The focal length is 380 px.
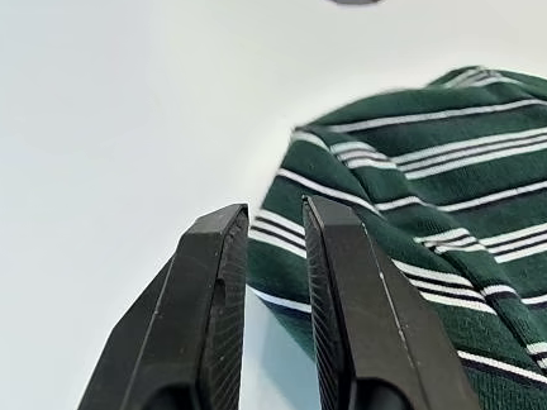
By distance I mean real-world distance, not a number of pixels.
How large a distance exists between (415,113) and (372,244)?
0.494 ft

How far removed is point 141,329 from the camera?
59mm

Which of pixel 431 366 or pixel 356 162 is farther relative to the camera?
pixel 356 162

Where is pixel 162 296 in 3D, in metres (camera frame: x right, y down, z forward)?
(-0.019, 0.015, 0.063)

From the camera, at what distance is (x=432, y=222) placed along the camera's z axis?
167 mm

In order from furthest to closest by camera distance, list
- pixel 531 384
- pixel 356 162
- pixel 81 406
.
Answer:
pixel 356 162 > pixel 531 384 > pixel 81 406

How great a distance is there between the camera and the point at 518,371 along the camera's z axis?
0.441 ft

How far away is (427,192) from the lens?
18.1 centimetres

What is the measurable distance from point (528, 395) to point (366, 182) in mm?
92

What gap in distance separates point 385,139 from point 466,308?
8.6 cm

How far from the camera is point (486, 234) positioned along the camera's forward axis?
17.1 centimetres

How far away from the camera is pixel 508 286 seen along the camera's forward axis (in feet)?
0.50

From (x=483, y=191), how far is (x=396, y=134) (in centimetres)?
4.6

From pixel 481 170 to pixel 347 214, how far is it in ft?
0.45

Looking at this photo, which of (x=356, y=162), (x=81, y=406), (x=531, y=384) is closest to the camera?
(x=81, y=406)

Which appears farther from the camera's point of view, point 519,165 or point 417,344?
point 519,165

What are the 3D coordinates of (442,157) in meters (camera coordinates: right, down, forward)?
(0.082, -0.023, 0.192)

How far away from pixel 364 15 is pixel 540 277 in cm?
20.6

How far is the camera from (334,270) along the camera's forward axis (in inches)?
2.71

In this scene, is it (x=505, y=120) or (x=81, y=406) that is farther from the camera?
(x=505, y=120)

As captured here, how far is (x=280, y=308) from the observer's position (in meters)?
0.14

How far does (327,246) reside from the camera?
0.07 metres

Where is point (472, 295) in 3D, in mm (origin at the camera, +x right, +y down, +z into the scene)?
(73, 33, 149)
